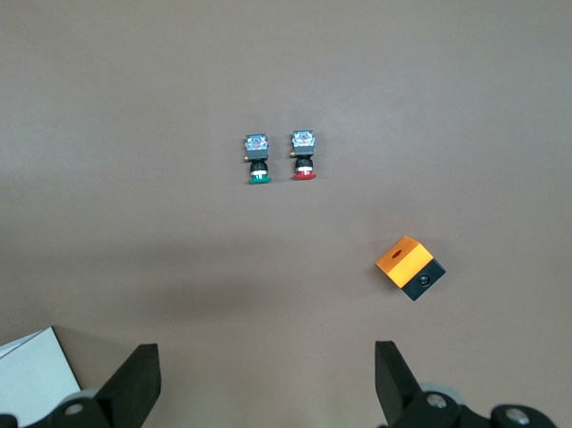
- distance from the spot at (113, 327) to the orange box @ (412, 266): 53 cm
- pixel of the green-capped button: (258, 159)
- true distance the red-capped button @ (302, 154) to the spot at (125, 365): 50 cm
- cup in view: no
